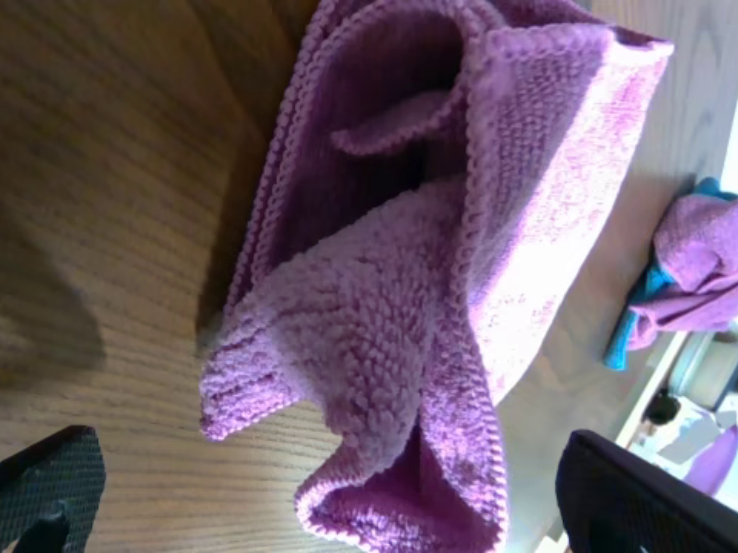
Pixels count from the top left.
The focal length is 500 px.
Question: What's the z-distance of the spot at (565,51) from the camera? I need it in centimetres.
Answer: Roughly 8.4 centimetres.

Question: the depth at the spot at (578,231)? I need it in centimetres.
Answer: 15.4 centimetres from the camera.

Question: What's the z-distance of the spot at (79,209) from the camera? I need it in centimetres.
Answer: 9.1 centimetres from the camera.

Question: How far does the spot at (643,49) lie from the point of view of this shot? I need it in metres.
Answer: 0.131 metres.

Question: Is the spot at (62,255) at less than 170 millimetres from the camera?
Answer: yep

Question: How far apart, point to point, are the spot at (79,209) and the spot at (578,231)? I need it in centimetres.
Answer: That's roughly 13.4 centimetres.

